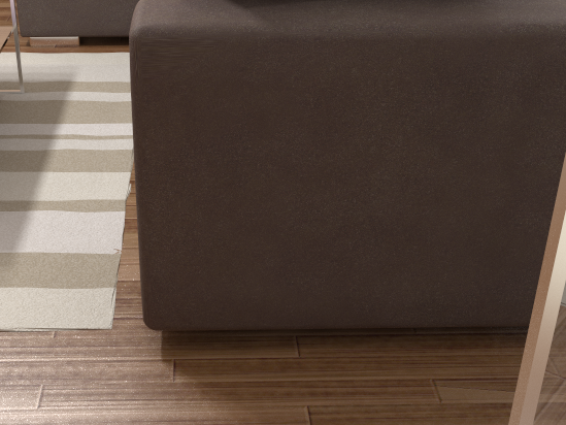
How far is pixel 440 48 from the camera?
1796 millimetres

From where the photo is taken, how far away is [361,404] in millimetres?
1947

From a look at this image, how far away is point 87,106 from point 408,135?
6.08 feet

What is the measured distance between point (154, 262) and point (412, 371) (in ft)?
2.06

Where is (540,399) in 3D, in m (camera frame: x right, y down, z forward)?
(0.40, 0.29, 1.44)

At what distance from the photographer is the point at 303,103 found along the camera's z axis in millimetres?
1820

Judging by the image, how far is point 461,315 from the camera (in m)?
2.09

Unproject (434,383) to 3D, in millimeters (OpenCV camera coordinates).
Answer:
(332, 376, 2025)

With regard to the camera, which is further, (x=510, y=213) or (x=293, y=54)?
(x=510, y=213)

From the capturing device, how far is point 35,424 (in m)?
1.84

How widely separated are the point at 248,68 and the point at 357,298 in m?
0.59

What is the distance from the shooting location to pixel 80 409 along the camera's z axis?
6.21 ft

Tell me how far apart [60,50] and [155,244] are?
7.69ft

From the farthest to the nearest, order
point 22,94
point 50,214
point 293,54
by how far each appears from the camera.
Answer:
1. point 22,94
2. point 50,214
3. point 293,54

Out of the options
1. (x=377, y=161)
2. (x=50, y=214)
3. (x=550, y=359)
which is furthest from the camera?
(x=50, y=214)

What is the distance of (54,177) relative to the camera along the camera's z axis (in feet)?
9.40

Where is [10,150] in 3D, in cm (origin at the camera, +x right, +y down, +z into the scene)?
(-92, -21, 304)

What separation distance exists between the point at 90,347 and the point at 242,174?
0.57m

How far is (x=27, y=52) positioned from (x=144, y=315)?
2319mm

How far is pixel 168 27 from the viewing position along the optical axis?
1.75 metres

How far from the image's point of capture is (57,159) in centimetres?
300

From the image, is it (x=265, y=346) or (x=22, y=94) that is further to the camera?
(x=22, y=94)

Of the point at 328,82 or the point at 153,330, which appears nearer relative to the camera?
the point at 328,82
